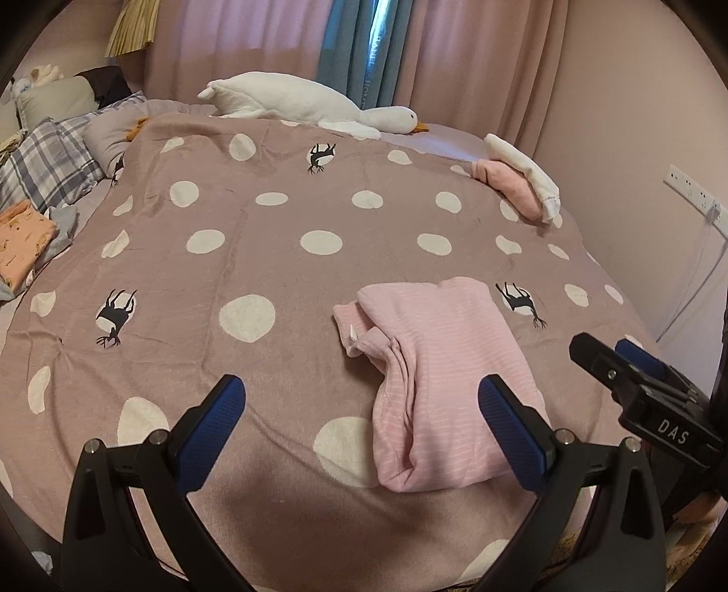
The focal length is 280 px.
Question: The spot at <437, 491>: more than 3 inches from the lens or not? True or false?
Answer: true

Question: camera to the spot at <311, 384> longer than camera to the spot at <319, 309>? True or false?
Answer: false

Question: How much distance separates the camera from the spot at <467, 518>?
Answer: I'd estimate 6.7 inches.

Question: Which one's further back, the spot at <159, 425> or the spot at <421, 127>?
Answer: The spot at <421, 127> is farther.

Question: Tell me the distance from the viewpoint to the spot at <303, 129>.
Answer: Somewhere near 24.6 inches.

